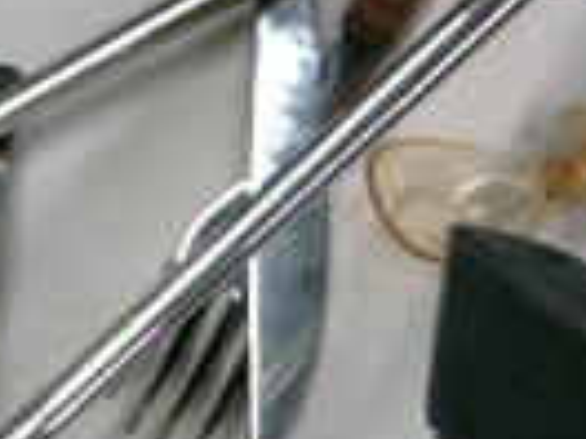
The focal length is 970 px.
The vector from point <6, 117> to the crossed thin steel rods near <15, 108> has a length of 0.3 cm.
Point <566, 325> lies at roughly 8.6 cm from the camera.
Point <379, 303> and point <566, 392> are 10.7 cm apart.
The camera sees the crossed thin steel rods near <15, 108> at a depth of 19.1 cm.
Checking point <379, 303> against point <566, 392>, the one with less depth is point <566, 392>.
